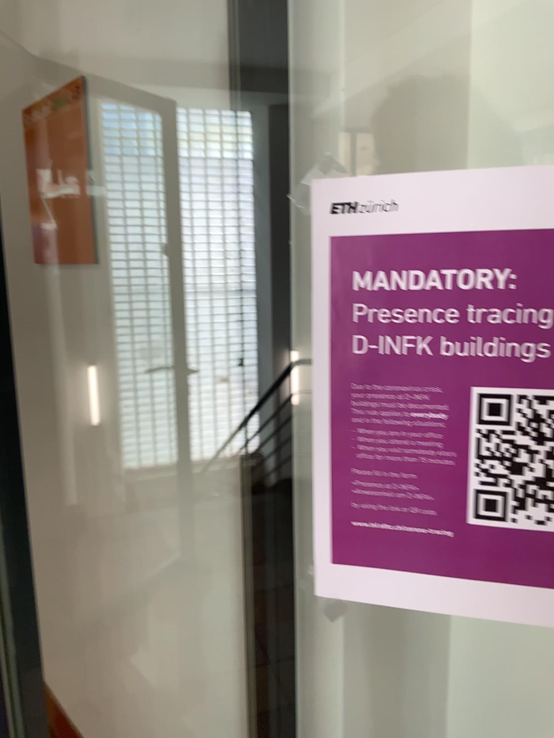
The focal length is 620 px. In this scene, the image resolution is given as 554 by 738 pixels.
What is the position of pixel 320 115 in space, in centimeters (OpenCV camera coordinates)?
(6, -32, 82)

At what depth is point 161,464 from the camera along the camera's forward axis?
1347 mm

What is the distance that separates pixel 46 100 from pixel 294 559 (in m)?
1.29

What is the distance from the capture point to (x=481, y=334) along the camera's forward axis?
0.39 metres

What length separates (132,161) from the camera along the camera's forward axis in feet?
4.24

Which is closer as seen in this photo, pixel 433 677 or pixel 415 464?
pixel 415 464

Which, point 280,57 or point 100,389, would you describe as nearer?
point 280,57

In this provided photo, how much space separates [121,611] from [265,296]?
1.13 meters

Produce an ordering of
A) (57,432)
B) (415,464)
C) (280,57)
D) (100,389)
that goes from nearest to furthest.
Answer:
(415,464)
(280,57)
(100,389)
(57,432)

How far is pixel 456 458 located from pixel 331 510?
10 centimetres

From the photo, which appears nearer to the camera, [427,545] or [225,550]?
[427,545]

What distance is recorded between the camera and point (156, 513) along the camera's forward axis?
140 cm

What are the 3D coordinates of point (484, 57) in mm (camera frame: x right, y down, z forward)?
(312, -454, 925)

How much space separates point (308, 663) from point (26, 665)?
51 centimetres

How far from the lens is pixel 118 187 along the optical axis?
1348 mm

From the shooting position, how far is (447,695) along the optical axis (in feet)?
3.60

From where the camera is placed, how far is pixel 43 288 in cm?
181

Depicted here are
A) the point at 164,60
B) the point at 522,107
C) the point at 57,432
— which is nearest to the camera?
the point at 522,107

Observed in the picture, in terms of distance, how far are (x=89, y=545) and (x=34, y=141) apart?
1.13 meters

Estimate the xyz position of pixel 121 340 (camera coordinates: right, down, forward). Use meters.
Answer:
(-0.36, -0.05, 1.43)

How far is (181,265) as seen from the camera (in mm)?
1158

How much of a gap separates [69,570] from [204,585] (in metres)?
0.90

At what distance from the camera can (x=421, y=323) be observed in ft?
1.32
